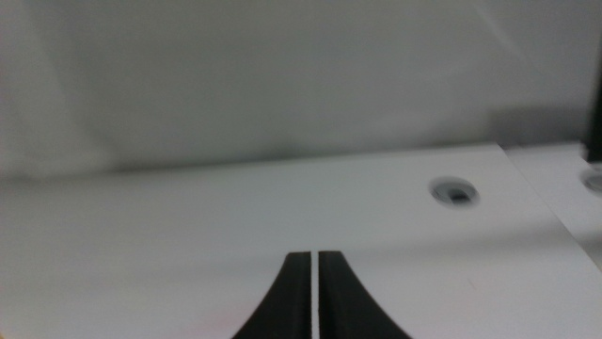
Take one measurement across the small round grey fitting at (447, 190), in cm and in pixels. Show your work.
Physical size: about 6.0 cm
Opposite edges: (430, 188), (478, 194)
Apparent size = sqrt((478 - 430)^2 + (194 - 188)^2) = 48 px
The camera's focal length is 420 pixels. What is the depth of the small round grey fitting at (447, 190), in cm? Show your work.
Depth = focal length * physical size / apparent size = 420 * 6.0 / 48 = 52.5 cm
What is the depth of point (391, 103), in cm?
59.6
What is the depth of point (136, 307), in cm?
41.1
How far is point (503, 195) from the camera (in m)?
0.544
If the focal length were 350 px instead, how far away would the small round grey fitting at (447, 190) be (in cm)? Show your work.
Depth = focal length * physical size / apparent size = 350 * 6.0 / 48 = 43.8 cm
